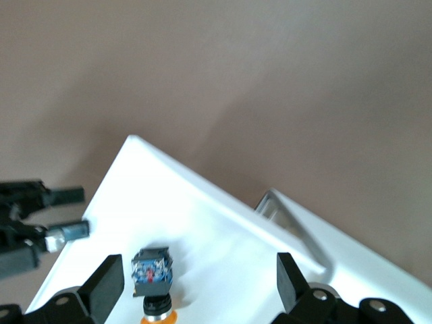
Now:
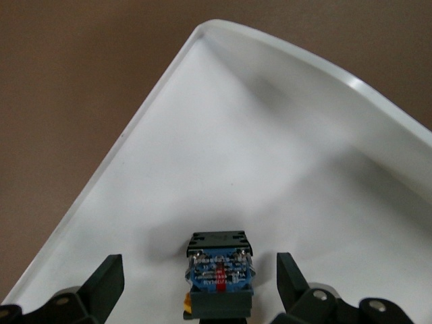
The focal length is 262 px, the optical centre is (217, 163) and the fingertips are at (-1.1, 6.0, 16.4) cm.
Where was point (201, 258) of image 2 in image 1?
[139, 265]
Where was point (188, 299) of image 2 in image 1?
[135, 286]
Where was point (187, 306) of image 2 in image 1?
[134, 290]
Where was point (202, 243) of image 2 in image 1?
[140, 256]
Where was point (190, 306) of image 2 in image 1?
[135, 290]
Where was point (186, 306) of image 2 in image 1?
[134, 290]
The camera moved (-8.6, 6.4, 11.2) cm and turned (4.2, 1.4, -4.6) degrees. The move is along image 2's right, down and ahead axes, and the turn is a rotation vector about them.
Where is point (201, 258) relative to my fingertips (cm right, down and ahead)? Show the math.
In image 1: (139, 265)
Lens distortion: small
Without the rotation = (139, 265) rotated by (-4.2, -1.4, 4.6) degrees = (120, 282)
Shift in x = 120 - 201 = -81 px
Pixels from centre = 120 - 217 = -97 px
Depth = (focal length * move right - pixels from centre * move ahead) / shift = (262 * (-8.6) - (-97) * 11.2) / (-81) = (-2253.2 - (-1086.4)) / (-81) = -1166.8 / (-81) = 14.4 cm
Right of the camera = (x - centre x) * depth / focal length = (201 - 217) * 14.4 / 262 = -0.9 cm
Down from the camera = (y - centre y) * depth / focal length = (258 - 163) * 14.4 / 262 = 5.2 cm
From the fingertips = (right, down, depth) - fingertips = (-0.9, 5.2, 14.4) - (-1.1, 6.0, 16.4) = (0.2, -0.8, -2.0) cm
Would the fingertips close on that exact spot? yes
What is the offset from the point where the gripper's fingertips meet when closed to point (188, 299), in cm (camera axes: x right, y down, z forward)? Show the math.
In image 1: (135, 286)
Lens distortion: small
Without the rotation = (135, 286) rotated by (-4.2, -1.4, 4.6) degrees = (114, 304)
Shift in x = 114 - 188 = -74 px
Pixels from centre = 114 - 217 = -103 px
Depth = (focal length * move right - pixels from centre * move ahead) / shift = (262 * (-8.6) - (-103) * 11.2) / (-74) = (-2253.2 - (-1153.6)) / (-74) = -1099.6 / (-74) = 14.9 cm
Right of the camera = (x - centre x) * depth / focal length = (188 - 217) * 14.9 / 262 = -1.6 cm
Down from the camera = (y - centre y) * depth / focal length = (299 - 163) * 14.9 / 262 = 7.7 cm
From the fingertips = (right, down, depth) - fingertips = (-1.6, 7.7, 14.9) - (-1.1, 6.0, 16.4) = (-0.5, 1.7, -1.5) cm
Would the fingertips close on that exact spot? maybe
